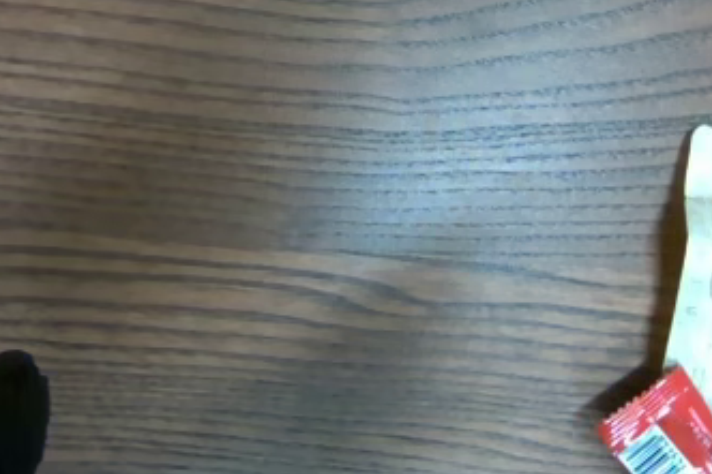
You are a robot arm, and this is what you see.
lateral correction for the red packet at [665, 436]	right
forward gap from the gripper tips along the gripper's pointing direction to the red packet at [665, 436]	0.081 m
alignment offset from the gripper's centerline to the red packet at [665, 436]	0.081 m right, 0.101 m down
